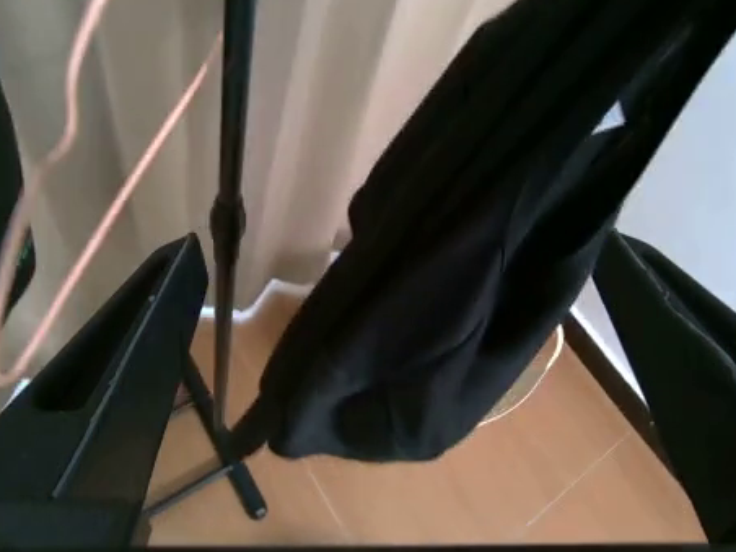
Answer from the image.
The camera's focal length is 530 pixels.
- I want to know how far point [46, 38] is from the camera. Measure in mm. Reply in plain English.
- From the viewpoint of this photo, point [46, 38] is 546mm away.
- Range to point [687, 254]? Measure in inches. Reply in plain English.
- Point [687, 254] has a depth from the camera of 47.1in.
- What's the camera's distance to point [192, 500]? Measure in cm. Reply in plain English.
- Point [192, 500] lies at roughly 113.7cm from the camera.
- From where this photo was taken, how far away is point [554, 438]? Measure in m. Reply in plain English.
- Point [554, 438] has a depth from the camera of 1.423m.
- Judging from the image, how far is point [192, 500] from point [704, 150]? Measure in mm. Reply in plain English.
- The distance of point [192, 500] from point [704, 150] is about 1300mm.
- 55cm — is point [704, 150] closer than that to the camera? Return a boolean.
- false
